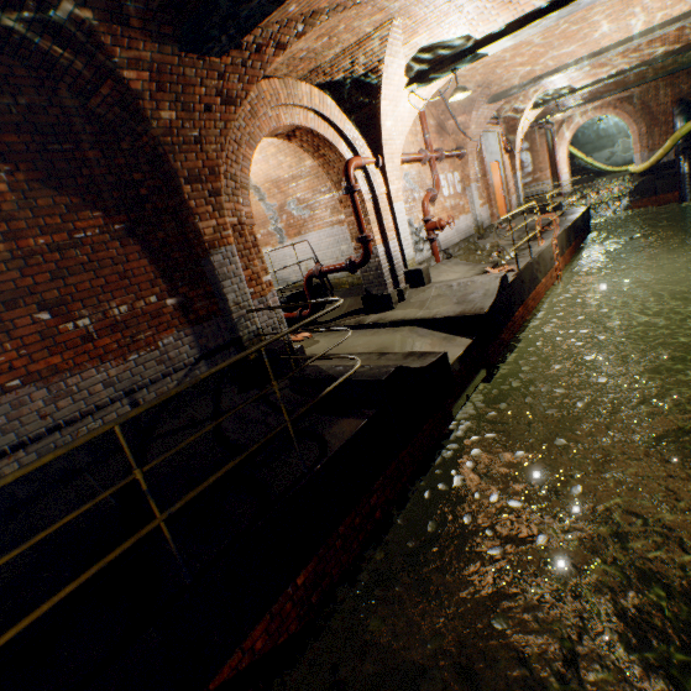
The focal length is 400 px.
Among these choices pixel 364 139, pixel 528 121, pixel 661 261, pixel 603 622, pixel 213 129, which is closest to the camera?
pixel 213 129

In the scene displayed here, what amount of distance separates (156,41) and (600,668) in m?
9.89

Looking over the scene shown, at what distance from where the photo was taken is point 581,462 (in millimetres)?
9520

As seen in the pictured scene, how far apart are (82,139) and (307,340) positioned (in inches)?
229

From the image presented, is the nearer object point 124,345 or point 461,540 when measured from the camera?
point 124,345

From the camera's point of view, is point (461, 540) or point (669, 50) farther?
point (669, 50)

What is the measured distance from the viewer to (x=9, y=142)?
3927mm

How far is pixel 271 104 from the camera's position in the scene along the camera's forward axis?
20.8 ft

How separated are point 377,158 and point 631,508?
29.9 ft

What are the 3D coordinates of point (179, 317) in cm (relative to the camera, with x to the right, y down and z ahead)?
(-217, -38, 523)

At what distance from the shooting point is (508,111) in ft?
47.7

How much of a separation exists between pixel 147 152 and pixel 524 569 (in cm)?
887

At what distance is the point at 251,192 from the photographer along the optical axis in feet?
35.4

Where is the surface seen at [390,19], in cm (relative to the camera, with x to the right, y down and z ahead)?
(67, -487, 567)

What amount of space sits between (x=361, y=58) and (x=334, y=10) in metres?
1.72

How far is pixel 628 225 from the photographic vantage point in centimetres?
2040

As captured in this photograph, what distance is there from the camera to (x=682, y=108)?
18.3 m

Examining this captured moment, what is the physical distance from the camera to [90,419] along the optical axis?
14.6 feet

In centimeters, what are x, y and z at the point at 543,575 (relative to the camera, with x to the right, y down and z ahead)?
(354, 409, 718)

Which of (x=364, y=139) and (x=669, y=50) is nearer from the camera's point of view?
(x=364, y=139)

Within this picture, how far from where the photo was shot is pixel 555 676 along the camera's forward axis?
19.2 feet

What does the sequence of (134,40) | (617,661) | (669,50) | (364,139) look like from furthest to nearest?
(669,50) → (364,139) → (617,661) → (134,40)

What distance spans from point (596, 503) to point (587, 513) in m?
0.45
